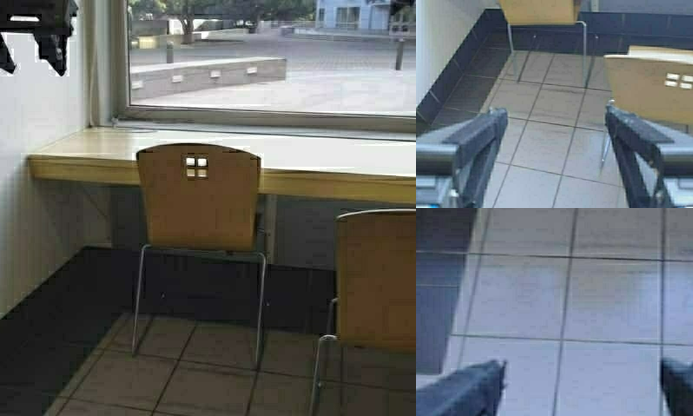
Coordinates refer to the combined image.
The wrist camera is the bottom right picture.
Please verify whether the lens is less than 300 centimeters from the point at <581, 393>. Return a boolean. true
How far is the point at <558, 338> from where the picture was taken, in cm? It's about 145.9 centimeters away.
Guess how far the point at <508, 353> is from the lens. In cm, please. Depth: 145.6 centimeters.
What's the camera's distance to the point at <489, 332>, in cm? Approximately 149.0 centimeters.
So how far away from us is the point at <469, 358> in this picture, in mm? The depth is 1465 millimeters.
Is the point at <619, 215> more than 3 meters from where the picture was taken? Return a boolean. false
